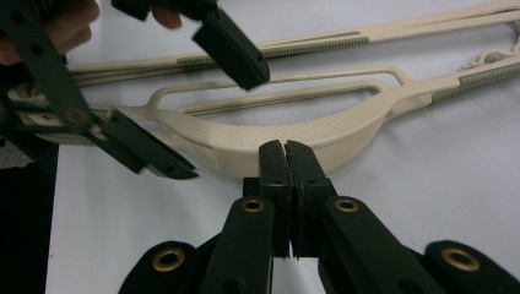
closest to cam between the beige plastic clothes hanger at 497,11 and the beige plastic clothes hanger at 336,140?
The beige plastic clothes hanger at 336,140, it seems.
